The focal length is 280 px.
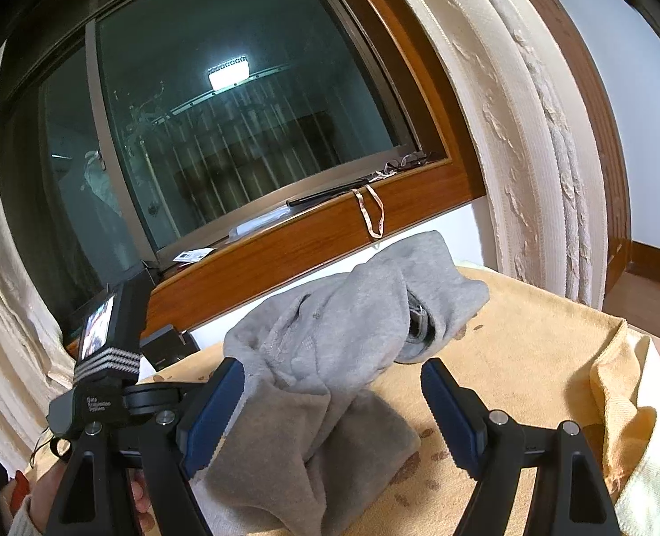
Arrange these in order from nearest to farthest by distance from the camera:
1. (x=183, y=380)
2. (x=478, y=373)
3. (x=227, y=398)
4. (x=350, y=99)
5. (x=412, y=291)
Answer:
(x=227, y=398), (x=478, y=373), (x=412, y=291), (x=183, y=380), (x=350, y=99)

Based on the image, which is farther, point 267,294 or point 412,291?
point 267,294

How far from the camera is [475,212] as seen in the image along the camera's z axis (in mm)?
599

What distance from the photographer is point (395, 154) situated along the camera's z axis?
2.067 feet

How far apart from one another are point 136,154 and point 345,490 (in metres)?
0.755

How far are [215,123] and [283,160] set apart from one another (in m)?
0.197

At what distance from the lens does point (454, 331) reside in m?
0.266

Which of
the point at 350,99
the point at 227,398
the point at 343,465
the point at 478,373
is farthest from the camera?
the point at 350,99

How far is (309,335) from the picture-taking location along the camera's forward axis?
266mm

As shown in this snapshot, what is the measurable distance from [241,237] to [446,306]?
0.388 metres

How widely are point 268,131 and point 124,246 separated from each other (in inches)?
18.37

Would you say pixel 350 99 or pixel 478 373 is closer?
pixel 478 373

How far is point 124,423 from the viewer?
3.94 inches

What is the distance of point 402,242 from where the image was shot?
350 mm

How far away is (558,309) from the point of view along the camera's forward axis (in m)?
0.218

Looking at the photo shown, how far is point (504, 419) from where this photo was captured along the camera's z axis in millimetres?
62

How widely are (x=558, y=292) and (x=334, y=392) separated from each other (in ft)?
2.163

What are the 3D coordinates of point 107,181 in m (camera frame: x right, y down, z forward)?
(-0.570, -0.236, 0.514)

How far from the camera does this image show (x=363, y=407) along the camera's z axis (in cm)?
19.5

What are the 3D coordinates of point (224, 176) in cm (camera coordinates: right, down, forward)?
(-24.7, -21.7, 59.2)

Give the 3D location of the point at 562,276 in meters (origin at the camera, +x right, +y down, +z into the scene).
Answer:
(0.571, 0.009, 0.502)

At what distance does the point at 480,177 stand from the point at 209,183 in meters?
0.644

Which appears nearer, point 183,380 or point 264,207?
point 183,380
